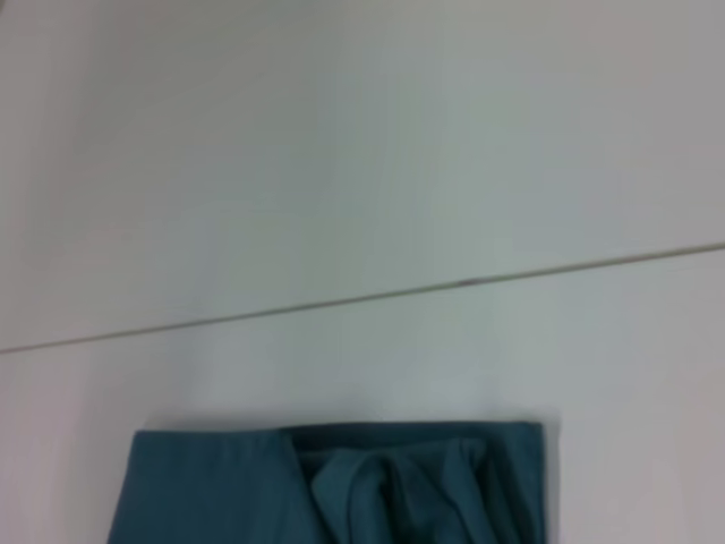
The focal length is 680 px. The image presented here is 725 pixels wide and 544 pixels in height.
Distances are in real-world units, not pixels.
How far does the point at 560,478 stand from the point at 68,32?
79.5cm

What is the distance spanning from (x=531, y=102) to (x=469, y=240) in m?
0.103

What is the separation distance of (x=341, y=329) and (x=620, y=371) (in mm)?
172

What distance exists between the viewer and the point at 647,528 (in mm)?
305

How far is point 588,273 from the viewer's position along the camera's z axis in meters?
0.372

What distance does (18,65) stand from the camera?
87.9 cm

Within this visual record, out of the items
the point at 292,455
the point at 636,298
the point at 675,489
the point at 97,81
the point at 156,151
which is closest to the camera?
the point at 675,489

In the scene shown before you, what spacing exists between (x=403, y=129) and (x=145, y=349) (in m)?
0.253

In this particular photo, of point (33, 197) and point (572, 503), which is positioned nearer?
point (572, 503)

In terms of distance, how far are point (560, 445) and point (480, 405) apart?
0.047 metres

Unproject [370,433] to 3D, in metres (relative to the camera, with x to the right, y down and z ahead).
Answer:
(0.001, 0.091, 0.393)

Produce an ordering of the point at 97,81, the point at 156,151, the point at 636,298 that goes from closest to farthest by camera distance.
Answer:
the point at 636,298 → the point at 156,151 → the point at 97,81

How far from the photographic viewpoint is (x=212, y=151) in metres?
0.591

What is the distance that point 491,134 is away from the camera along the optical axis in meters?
0.449

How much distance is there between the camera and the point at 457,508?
34.5 centimetres

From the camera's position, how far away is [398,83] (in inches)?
20.26

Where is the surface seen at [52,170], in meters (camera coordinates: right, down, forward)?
(-0.326, -0.107, 0.713)

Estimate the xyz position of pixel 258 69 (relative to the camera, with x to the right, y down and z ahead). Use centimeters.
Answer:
(-9.8, -18.2, 61.2)

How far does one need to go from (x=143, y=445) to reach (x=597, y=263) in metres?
0.314

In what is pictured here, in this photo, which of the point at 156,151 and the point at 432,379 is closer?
the point at 432,379

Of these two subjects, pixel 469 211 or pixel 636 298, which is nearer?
pixel 636 298

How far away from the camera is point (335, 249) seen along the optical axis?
18.50 inches

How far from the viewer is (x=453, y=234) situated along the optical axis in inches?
16.83
